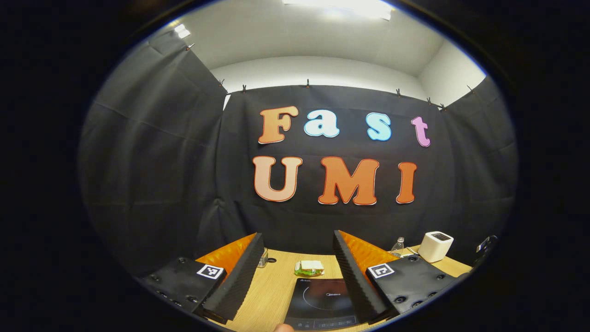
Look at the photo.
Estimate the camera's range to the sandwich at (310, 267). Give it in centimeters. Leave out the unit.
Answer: 51.1
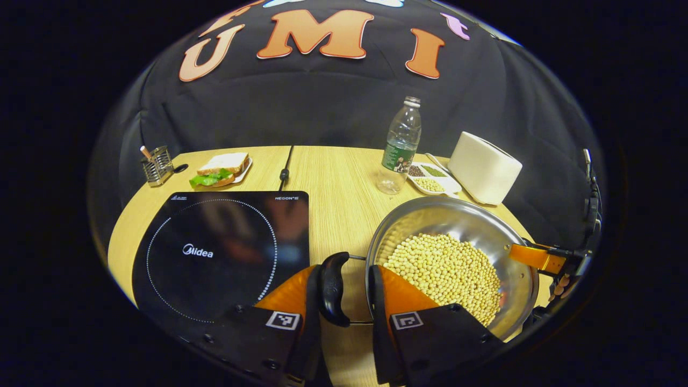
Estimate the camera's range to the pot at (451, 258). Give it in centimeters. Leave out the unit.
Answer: 18.3
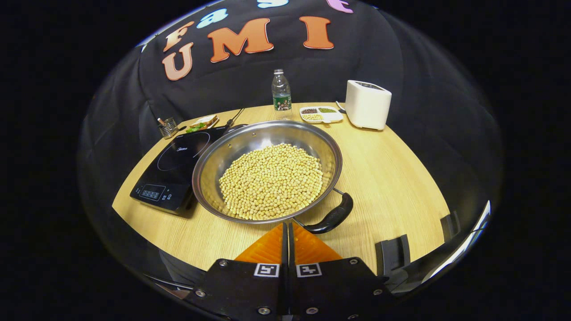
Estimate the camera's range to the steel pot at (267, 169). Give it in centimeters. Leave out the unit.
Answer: 28.9
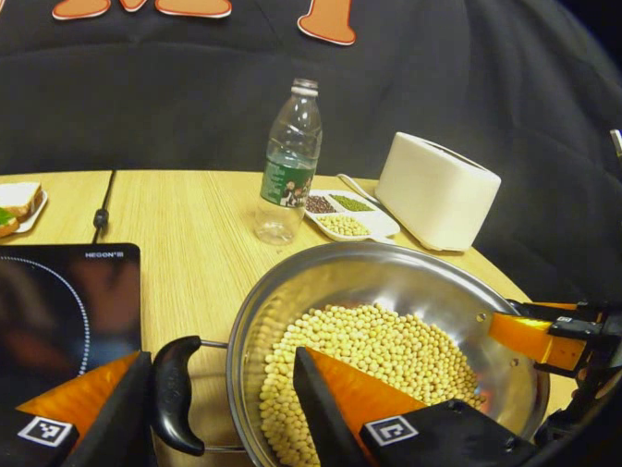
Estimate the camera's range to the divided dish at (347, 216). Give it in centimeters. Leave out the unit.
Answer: 45.0
